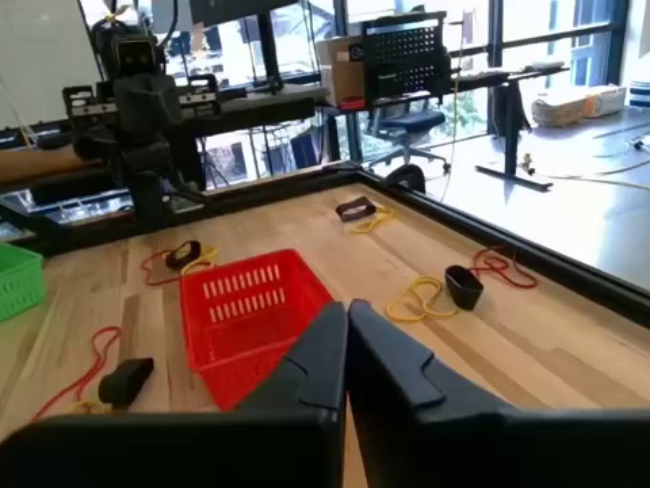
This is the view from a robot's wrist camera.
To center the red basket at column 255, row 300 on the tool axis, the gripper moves 6 cm to the left and 15 cm down.
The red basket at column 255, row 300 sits 33 cm from the gripper's fingertips.
